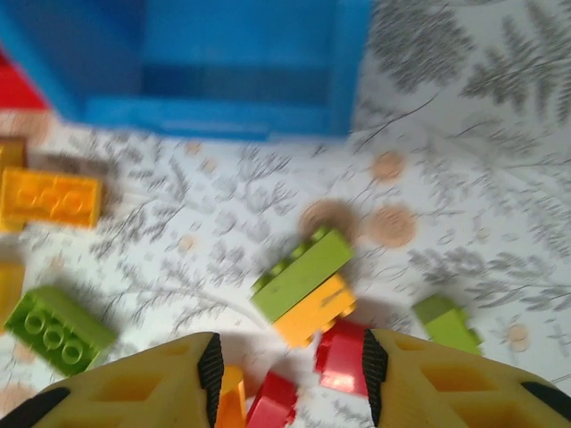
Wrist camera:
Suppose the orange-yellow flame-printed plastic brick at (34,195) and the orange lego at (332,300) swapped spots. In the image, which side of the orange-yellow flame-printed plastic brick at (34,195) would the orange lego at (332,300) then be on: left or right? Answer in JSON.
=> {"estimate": "left"}
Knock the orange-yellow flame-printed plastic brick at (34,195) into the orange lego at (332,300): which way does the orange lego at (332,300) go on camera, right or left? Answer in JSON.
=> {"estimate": "right"}
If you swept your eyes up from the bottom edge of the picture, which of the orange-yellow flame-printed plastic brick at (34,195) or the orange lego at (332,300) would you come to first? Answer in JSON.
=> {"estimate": "the orange lego"}
